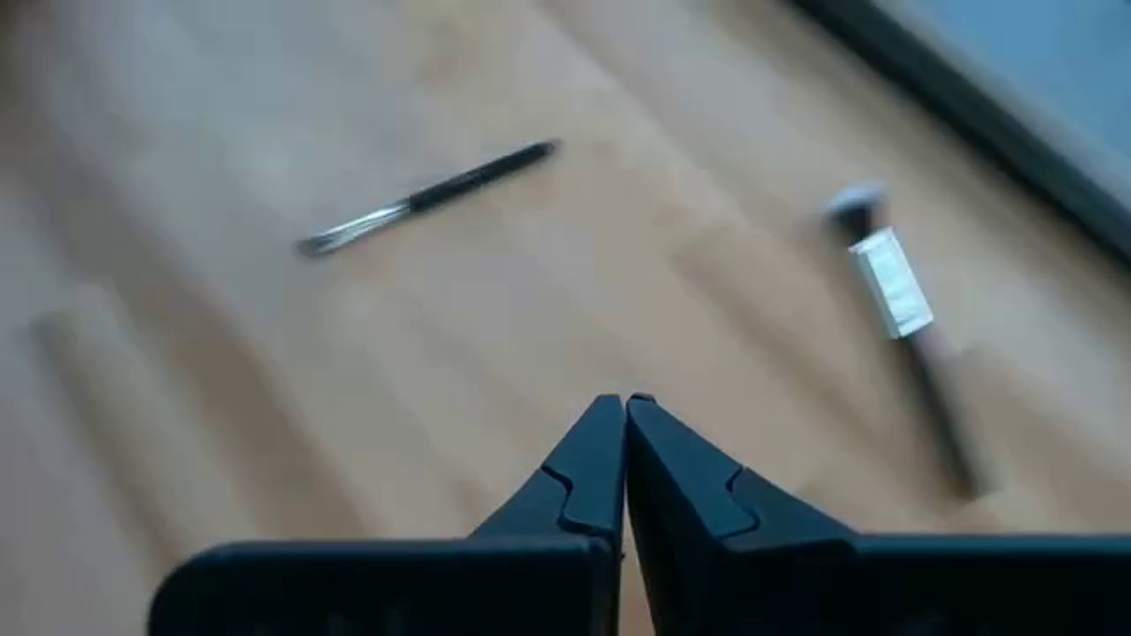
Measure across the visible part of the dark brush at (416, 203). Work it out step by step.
Physical size: about 13.6 cm
Edge pixels: (301, 252), (555, 146)
Size in pixels = sqrt((555 - 301)^2 + (252 - 146)^2) = 275 px
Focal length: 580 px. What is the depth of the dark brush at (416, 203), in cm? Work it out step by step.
Distance from the camera = focal length * physical size / size in pixels = 580 * 13.6 / 275 = 28.7 cm
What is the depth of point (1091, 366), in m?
0.24
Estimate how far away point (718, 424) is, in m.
0.24
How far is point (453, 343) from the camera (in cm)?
26.3
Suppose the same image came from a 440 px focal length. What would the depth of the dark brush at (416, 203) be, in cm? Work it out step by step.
Distance from the camera = focal length * physical size / size in pixels = 440 * 13.6 / 275 = 21.8 cm
